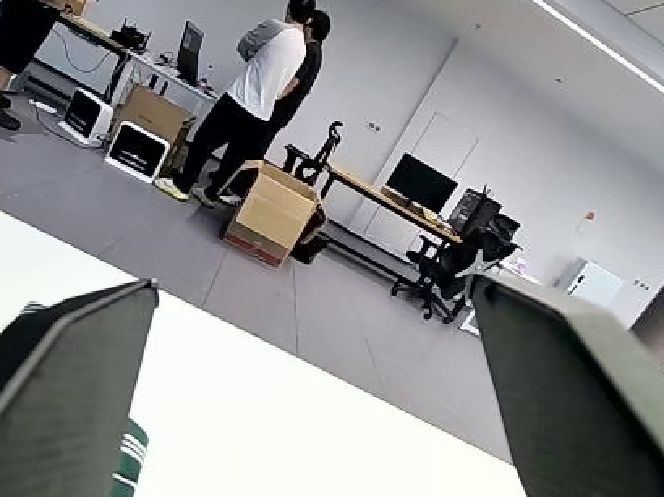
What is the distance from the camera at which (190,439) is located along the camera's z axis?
1.142 ft

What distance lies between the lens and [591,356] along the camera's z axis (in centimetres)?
6.4

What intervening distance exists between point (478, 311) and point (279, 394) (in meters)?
0.387

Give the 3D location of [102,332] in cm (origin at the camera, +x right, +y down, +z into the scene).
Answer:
(-3.8, 1.4, 8.1)

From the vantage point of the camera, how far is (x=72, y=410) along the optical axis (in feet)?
0.245

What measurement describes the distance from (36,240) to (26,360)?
1.403 ft

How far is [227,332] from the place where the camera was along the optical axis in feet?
1.647

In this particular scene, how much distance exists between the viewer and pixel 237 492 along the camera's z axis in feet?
1.085

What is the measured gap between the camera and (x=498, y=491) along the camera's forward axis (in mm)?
516

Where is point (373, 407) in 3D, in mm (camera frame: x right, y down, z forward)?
(43, 167, 523)

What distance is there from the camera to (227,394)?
0.415 metres

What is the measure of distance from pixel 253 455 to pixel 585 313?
340mm

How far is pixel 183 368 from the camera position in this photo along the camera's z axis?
1.365ft

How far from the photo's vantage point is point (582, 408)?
64 millimetres

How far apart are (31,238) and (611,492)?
0.477 metres

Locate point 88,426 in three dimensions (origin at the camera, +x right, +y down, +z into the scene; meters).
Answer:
(-0.038, 0.028, 0.079)

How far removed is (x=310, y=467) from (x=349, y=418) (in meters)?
0.095

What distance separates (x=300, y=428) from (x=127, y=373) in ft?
1.176
